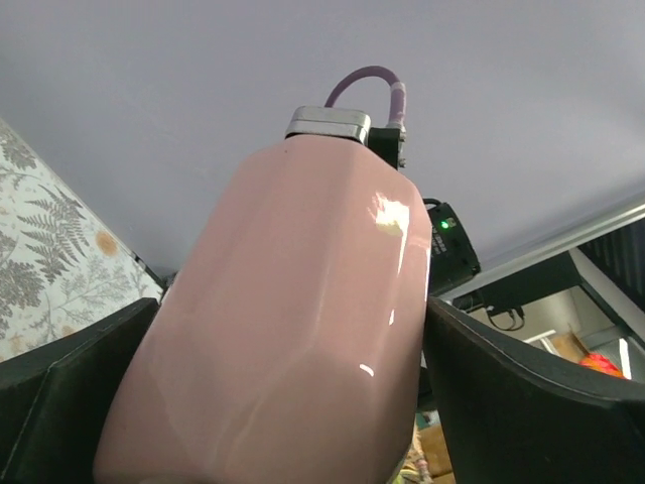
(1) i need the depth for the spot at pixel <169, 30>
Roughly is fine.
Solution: 56 centimetres
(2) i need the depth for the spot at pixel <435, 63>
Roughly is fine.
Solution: 63 centimetres
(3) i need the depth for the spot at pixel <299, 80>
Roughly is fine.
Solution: 62 centimetres
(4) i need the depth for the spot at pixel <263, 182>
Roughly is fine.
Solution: 13 centimetres
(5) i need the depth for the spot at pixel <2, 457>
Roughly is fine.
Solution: 6 centimetres
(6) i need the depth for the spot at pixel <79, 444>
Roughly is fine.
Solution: 9 centimetres
